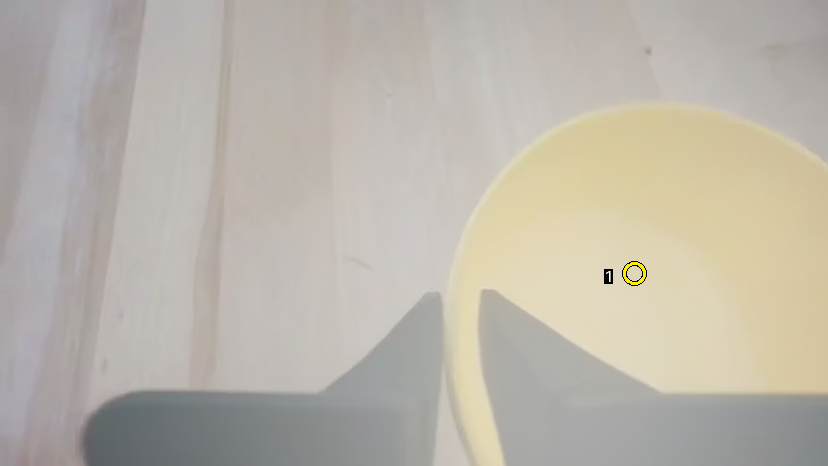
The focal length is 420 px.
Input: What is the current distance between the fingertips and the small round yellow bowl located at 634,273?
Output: 0.07 meters
